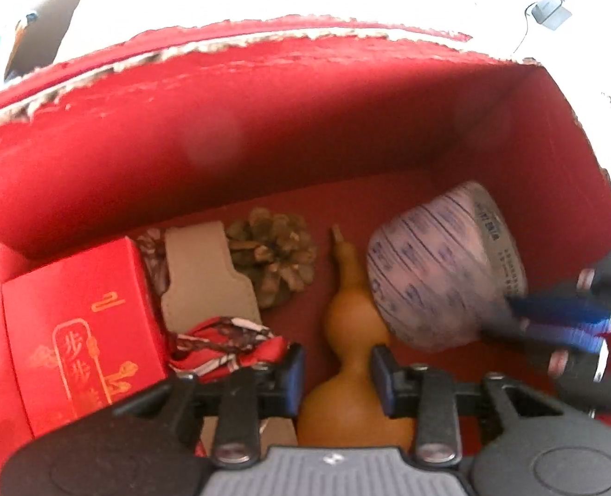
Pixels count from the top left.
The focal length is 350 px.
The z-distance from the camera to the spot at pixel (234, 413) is 75 millimetres.
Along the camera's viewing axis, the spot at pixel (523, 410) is 70 millimetres out.
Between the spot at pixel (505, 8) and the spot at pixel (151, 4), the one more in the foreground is the spot at pixel (151, 4).
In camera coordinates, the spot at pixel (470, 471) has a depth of 48 millimetres.
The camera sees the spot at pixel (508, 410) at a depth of 66 millimetres.
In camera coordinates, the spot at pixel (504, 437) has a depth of 55 millimetres.
